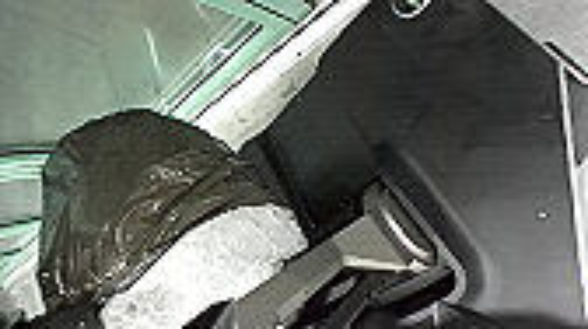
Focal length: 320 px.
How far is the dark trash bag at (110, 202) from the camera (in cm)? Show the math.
True size ≈ 23.5 cm
Edges: (39, 247), (212, 140)
Size in the image = √((212 - 39)² + (247 - 140)²) = 203 px
Depth = focal length · true size / size in the image = 320 · 23.5 / 203 = 37.0 cm
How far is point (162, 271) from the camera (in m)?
0.32
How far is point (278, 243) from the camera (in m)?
0.38
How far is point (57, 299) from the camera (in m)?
0.33
